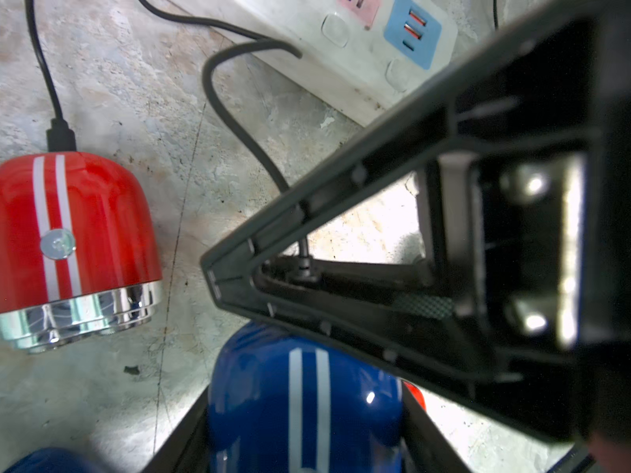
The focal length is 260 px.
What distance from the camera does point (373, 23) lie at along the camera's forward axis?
0.154 meters

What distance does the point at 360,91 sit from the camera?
0.149 m

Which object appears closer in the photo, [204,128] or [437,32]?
[204,128]

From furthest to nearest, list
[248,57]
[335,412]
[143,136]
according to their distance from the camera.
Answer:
[248,57]
[143,136]
[335,412]

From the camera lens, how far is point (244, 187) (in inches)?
5.83

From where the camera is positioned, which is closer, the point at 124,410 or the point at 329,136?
the point at 124,410

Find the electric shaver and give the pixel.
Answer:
(303,409)

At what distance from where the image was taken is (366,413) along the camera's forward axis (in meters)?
0.063

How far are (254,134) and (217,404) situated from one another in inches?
5.12

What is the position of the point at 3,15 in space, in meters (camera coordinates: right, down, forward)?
(-0.144, -0.096, 0.117)

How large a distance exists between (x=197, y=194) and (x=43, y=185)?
0.194ft

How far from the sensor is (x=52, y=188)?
0.093m

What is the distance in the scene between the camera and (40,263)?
0.088 meters

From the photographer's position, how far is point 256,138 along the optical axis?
0.502 feet

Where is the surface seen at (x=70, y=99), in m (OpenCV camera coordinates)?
(-0.119, -0.062, 0.123)

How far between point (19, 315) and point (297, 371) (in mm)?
99

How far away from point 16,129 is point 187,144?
0.072m

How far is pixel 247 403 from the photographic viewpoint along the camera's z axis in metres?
0.061
